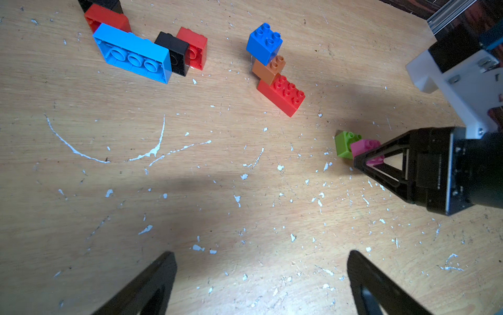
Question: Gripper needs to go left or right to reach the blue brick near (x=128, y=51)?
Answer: Left.

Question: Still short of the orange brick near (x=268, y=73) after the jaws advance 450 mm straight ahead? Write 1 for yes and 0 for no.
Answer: 0

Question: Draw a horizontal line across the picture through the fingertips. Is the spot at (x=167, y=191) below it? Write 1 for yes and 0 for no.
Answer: 0.

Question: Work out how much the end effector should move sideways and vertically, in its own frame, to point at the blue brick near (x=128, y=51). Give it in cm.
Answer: Left: 13.9 cm, up: 9.9 cm.

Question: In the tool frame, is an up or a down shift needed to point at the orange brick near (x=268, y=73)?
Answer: Up.

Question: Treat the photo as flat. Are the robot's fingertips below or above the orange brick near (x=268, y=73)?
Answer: Below.

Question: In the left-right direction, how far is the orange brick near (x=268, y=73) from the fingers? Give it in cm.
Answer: Right: 1.4 cm.

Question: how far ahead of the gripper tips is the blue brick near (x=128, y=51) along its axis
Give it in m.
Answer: Around 0.155 m.

